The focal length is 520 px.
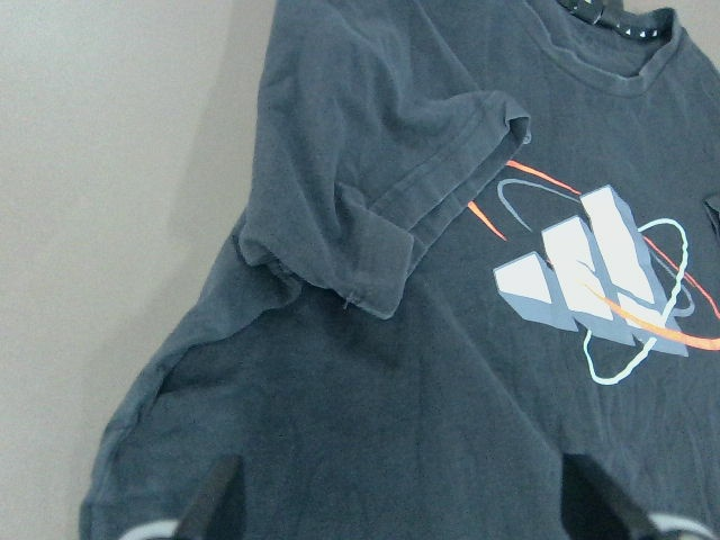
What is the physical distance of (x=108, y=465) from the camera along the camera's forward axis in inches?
7.62

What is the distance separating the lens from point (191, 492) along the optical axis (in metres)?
0.20

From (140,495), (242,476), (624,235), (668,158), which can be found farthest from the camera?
(668,158)

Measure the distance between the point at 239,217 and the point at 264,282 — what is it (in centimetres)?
3.7

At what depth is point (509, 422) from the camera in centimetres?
28.5

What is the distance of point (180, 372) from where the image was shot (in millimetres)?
215

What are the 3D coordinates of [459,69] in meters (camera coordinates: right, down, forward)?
(0.063, -0.130, 0.335)

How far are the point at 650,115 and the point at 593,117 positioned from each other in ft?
0.21

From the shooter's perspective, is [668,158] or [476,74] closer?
[476,74]

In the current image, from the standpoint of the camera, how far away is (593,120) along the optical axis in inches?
15.50

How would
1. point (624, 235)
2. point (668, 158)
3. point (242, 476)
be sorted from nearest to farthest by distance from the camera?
point (242, 476), point (624, 235), point (668, 158)

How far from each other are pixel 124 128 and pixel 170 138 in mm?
20

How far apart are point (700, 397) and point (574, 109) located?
0.745 ft

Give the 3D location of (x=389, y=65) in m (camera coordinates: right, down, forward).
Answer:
(0.016, -0.114, 0.288)

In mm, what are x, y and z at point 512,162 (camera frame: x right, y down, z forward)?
(100, -73, 346)

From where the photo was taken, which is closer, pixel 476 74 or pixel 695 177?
pixel 476 74

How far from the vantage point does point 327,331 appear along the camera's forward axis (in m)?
0.25

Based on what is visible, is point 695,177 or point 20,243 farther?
point 695,177

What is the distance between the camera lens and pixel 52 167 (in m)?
0.22

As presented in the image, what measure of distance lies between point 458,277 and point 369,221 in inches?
2.93

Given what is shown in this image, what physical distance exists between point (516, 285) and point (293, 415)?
0.16 m

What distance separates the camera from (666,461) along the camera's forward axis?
33.8 centimetres

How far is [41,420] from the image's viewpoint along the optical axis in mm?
194
